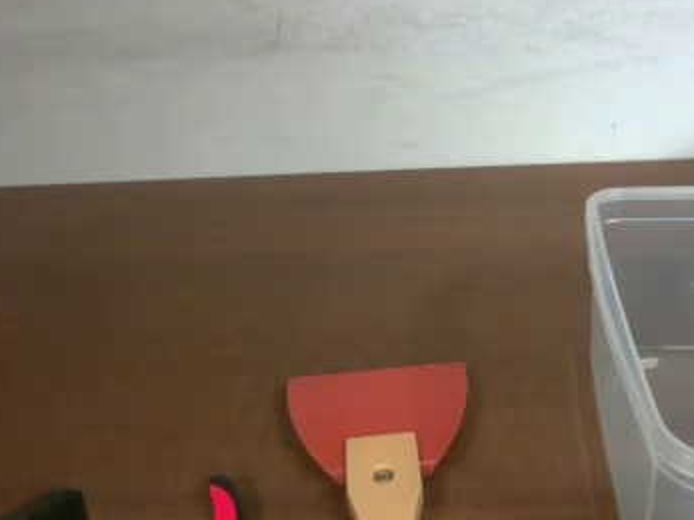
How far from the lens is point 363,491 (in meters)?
0.28

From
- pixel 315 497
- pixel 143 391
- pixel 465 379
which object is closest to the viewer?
pixel 315 497

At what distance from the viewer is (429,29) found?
22.02 inches

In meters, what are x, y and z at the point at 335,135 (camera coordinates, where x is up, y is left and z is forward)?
(0.117, 0.010, 0.622)

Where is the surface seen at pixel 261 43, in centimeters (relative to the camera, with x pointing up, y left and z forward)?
(19.0, 7.4, 58.9)

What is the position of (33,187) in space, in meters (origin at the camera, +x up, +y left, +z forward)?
(0.074, 0.320, 0.698)

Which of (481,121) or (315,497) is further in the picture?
(481,121)

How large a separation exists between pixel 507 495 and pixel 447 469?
0.105ft

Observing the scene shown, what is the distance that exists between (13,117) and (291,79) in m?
0.28

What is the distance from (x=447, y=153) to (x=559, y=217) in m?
0.14

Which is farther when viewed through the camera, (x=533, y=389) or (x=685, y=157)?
(x=685, y=157)

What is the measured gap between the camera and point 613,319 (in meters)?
0.23

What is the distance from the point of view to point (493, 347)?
0.39m

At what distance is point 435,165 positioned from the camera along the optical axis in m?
0.62

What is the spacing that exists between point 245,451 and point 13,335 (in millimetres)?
219

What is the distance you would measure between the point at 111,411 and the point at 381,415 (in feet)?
0.53

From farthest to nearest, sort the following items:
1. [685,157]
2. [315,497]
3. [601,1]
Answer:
1. [685,157]
2. [601,1]
3. [315,497]

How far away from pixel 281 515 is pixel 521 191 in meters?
0.37

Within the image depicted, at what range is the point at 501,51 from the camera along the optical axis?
1.835 feet

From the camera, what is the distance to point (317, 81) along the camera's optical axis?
59.8 centimetres

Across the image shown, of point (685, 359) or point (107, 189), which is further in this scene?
point (107, 189)

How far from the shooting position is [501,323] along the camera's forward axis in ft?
1.32

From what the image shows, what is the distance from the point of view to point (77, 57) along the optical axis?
622 millimetres
